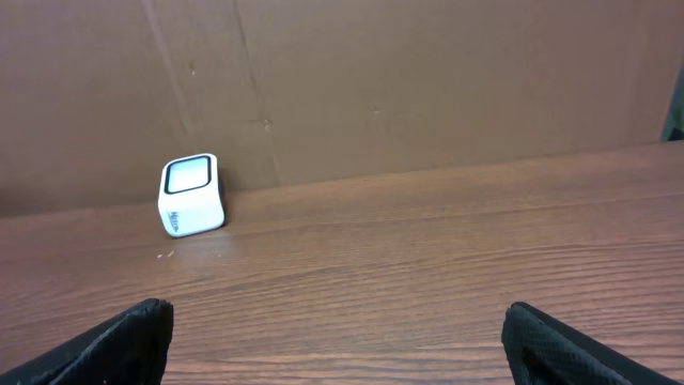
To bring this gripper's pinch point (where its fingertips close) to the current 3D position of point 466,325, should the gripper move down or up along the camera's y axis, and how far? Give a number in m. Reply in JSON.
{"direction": "down", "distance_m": 0.085}

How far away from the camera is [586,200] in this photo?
461 millimetres

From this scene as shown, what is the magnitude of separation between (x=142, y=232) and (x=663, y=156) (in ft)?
2.770

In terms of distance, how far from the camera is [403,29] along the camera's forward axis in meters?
0.528

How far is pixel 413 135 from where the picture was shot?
601 millimetres

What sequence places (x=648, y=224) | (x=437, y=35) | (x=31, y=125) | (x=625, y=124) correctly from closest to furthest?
(x=648, y=224)
(x=437, y=35)
(x=625, y=124)
(x=31, y=125)

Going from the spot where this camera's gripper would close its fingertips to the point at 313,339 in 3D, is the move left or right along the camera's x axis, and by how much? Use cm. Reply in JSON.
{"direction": "left", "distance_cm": 2.3}

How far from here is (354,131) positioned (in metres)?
0.603

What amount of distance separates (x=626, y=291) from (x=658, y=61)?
0.424m

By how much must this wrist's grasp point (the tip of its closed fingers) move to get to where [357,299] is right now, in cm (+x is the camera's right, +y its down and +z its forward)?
(1.9, 7.7, 26.3)

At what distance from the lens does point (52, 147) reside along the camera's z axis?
2.157 feet

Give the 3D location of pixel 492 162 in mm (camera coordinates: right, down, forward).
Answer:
(272, -52, 614)

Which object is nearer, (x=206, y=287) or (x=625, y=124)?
(x=206, y=287)

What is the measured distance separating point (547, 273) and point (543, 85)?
1.125 ft

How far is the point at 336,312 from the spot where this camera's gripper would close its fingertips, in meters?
0.265

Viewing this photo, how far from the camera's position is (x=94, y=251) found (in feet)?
1.744

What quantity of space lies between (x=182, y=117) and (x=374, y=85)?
0.341m

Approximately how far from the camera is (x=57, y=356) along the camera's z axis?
62mm

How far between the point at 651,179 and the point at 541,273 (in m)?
0.288

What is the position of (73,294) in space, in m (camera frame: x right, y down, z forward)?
(-0.339, 0.132, 0.438)

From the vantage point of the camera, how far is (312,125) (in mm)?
604

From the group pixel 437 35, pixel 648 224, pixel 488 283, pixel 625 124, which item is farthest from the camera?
pixel 625 124

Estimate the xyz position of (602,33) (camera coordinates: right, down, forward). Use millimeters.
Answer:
(395, -236, 515)

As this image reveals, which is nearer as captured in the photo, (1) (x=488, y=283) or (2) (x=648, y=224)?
(1) (x=488, y=283)

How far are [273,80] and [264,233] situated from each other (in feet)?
0.833

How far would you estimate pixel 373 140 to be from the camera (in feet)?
2.000

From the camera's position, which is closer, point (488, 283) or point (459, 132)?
point (488, 283)
